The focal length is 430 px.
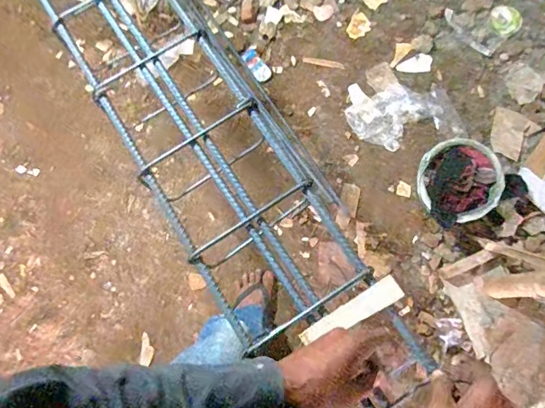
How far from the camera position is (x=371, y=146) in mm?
1480

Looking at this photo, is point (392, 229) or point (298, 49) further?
point (298, 49)

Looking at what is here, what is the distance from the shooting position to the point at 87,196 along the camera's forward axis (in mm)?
1451

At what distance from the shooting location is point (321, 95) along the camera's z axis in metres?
1.52

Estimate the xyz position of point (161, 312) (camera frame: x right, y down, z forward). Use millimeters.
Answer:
(-336, 330, 1334)

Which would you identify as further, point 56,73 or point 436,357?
point 56,73

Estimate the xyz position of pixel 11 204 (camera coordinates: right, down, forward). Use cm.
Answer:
(-84.2, 0.1, 143.9)

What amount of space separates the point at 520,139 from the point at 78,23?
155.1 cm

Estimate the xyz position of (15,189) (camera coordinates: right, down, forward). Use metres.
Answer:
(-0.833, -0.046, 1.448)

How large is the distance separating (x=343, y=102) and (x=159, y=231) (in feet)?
2.50

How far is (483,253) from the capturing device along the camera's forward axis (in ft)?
4.29

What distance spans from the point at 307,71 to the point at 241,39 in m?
0.26

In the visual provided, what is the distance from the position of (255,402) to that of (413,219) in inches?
42.86

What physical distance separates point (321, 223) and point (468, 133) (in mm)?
589

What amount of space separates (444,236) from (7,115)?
149.7 centimetres

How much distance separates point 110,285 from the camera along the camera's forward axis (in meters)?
1.36

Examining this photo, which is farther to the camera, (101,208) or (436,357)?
(101,208)

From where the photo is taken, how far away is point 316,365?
1.453ft

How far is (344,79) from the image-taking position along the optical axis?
5.040 ft

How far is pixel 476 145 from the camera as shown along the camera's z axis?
128.0cm

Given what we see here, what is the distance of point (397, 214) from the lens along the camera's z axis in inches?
54.93
